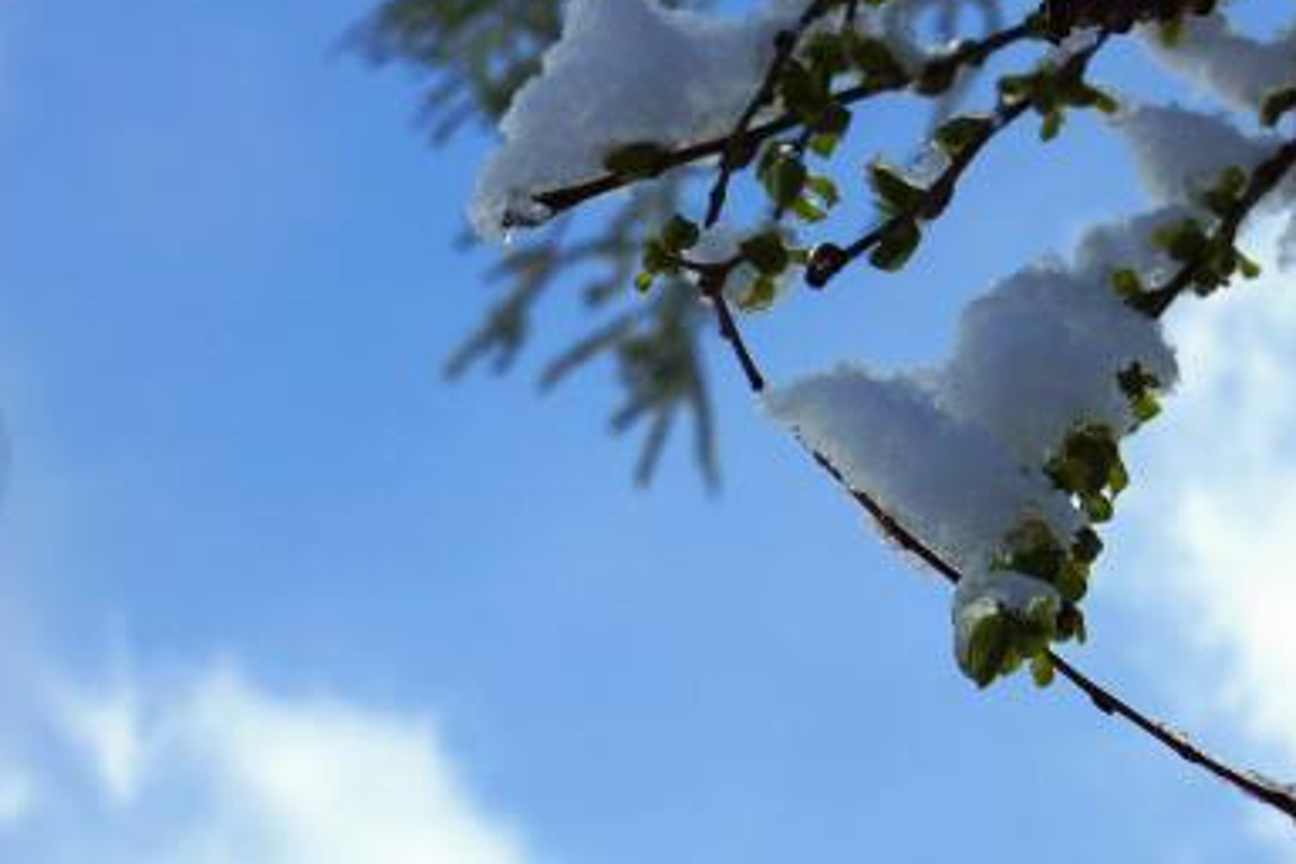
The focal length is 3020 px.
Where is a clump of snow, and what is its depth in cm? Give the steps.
Location: (619, 92)
Edges: (474, 197), (771, 15)
Apparent span = √((771 − 474)² + (197 − 15)²) = 348 px
Physical span ≈ 7.0 cm
Distance from the camera = focal length × physical span / apparent span = 3020 × 7.0 / 348 = 60.7 cm
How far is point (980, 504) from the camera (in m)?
0.54
